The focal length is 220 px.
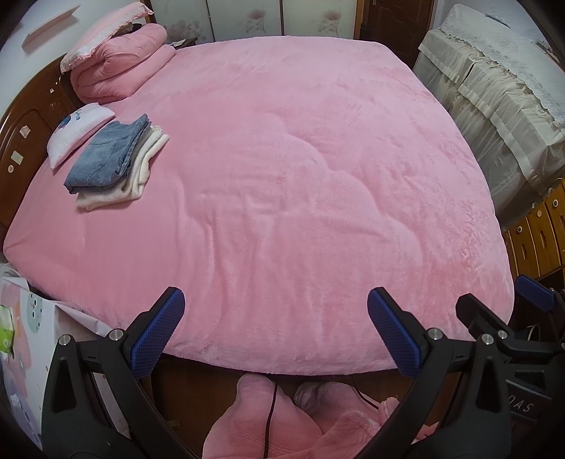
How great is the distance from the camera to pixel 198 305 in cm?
33.5

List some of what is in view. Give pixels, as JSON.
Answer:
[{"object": "wooden headboard", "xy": [24, 119]}, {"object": "rolled pink quilt", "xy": [116, 70]}, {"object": "pink bedspread", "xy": [299, 176]}, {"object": "cream garment", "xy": [141, 176]}, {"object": "small white pillow", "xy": [76, 130]}]

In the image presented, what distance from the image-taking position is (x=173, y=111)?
56.1 cm

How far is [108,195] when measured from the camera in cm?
40.7

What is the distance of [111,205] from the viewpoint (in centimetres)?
42.0

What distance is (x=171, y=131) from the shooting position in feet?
1.686

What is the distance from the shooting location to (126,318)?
1.056 feet
